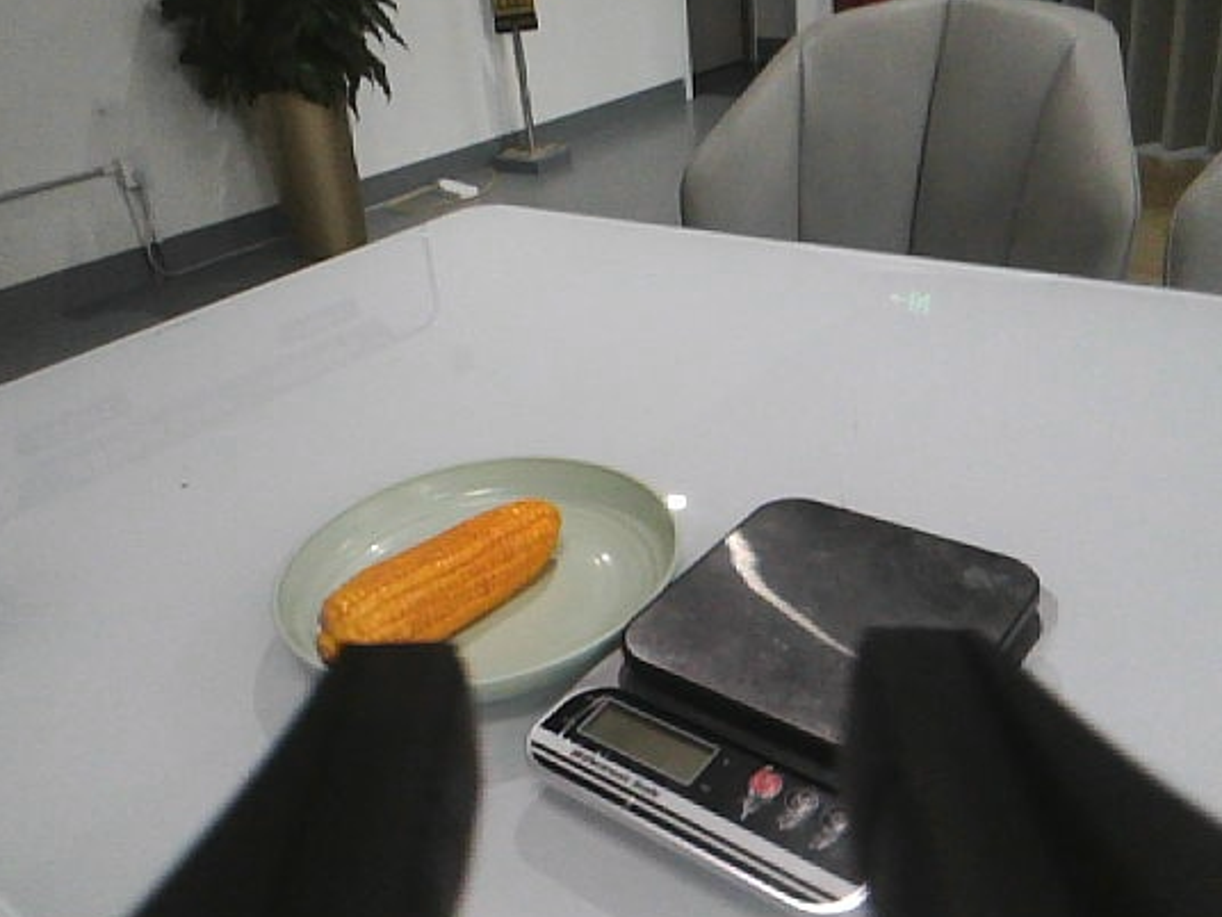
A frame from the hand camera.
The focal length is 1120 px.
the corn est. width = 43 millimetres
the scale depth = 428 millimetres
the corn distance to camera = 513 millimetres
physical length of the corn = 128 millimetres
